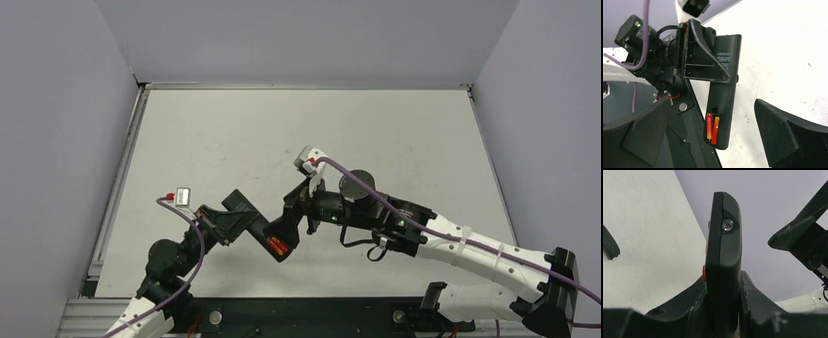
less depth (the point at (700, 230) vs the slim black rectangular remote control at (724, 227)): The slim black rectangular remote control at (724, 227)
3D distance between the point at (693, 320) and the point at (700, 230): 31 in
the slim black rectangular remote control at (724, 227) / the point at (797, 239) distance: 7 in
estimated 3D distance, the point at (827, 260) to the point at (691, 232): 22 in
